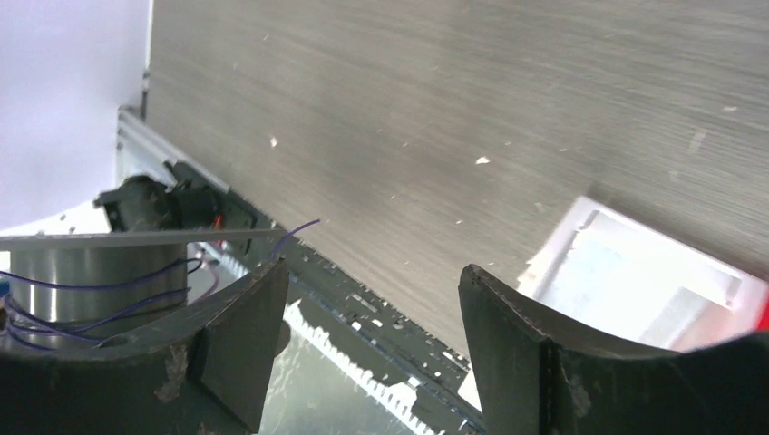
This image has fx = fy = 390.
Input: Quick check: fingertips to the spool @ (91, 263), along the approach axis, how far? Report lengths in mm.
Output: ~26 mm
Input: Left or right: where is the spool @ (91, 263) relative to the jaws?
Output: Left
